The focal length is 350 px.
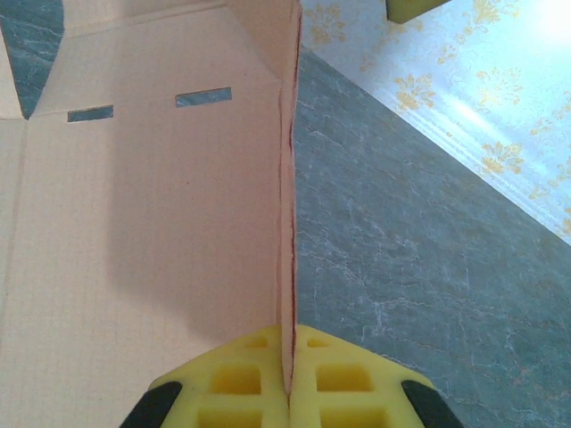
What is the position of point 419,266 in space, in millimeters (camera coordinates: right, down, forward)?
(117, 49, 312)

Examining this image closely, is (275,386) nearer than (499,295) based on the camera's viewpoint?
Yes

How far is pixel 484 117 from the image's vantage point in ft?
1.418

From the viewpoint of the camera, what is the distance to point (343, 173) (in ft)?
1.115

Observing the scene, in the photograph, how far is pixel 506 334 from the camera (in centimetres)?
31.3

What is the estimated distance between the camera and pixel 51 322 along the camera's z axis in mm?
120

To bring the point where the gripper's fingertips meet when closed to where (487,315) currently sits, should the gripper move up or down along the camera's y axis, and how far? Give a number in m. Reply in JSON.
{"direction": "down", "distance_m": 0.061}

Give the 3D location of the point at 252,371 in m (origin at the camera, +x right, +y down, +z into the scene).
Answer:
(-0.007, 0.033, 0.071)

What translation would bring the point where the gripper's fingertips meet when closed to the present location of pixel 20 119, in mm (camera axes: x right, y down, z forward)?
(-122, -77, 63)

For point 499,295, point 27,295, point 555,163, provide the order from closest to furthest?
point 27,295 → point 499,295 → point 555,163

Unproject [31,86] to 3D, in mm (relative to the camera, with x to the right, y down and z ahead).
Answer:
(-176, -85, 236)

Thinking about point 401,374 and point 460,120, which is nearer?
point 401,374

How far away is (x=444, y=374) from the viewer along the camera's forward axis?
257 millimetres

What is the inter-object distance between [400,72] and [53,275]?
1.423 ft

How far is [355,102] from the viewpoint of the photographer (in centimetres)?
43.5

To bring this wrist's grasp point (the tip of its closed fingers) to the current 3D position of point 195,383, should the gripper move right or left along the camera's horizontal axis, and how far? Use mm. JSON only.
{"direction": "left", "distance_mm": 17}

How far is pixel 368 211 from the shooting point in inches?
12.76

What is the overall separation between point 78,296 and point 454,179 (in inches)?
16.95

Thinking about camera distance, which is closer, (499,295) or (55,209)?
(55,209)

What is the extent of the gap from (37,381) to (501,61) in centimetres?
48.1

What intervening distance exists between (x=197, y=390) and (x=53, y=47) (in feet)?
0.999

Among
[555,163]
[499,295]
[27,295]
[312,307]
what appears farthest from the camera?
[555,163]

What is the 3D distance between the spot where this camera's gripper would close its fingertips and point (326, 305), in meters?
0.156

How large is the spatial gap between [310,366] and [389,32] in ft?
1.445

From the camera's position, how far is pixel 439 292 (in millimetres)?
305

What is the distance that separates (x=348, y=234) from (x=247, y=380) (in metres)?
0.230

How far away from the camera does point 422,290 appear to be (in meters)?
0.297
